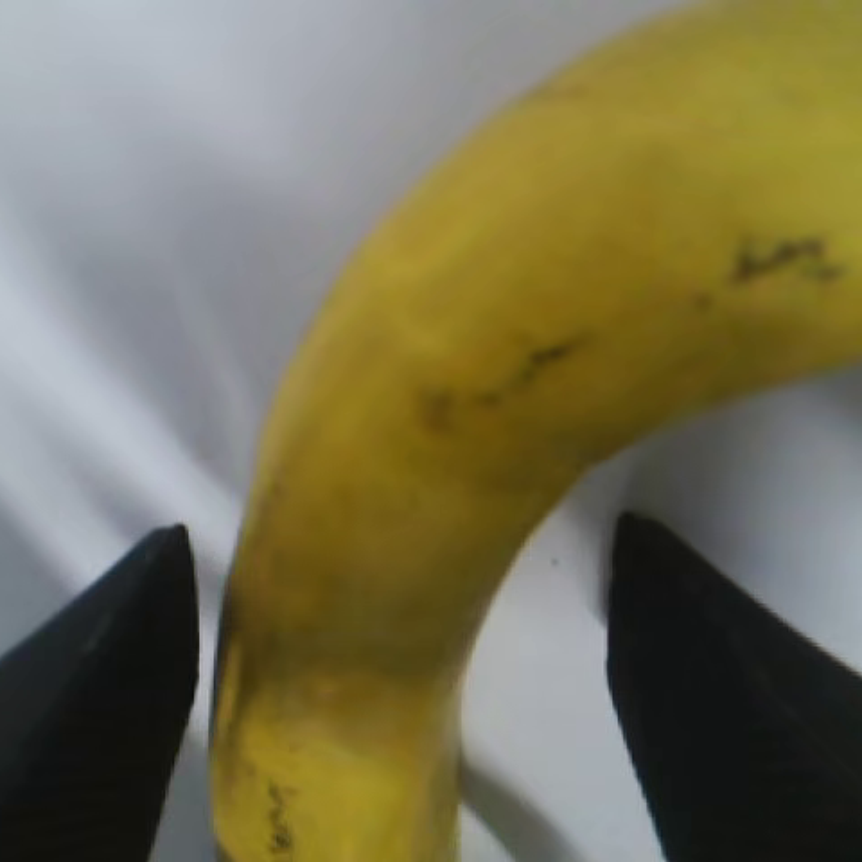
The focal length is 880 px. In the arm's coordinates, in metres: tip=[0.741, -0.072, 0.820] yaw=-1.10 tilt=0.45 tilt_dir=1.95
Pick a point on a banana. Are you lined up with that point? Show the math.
Banana: pixel (724, 211)
Spot straight below the gripper: (399, 581)
Offset right in the picture ≈ 0.036 m
Offset up in the picture ≈ 0.056 m
Picture right, in the arm's axes = (cos(yaw), sin(yaw)) = (cos(-1.10), sin(-1.10)) = (0.454, -0.891)
Picture up, in the arm's axes = (-sin(yaw), cos(yaw)) = (0.891, 0.454)
Move = offset right × picture right + offset up × picture up = 0.036 × (0.454, -0.891) + 0.056 × (0.891, 0.454) = (0.066, -0.007) m
Goal = tip + move = (0.741, -0.072) + (0.066, -0.007) = (0.807, -0.079) m
Length of the move = √(0.066² + (-0.007)²) = 0.066 m
Lined up (within 0.02 m)? 0.066 ≥ 0.02, so no
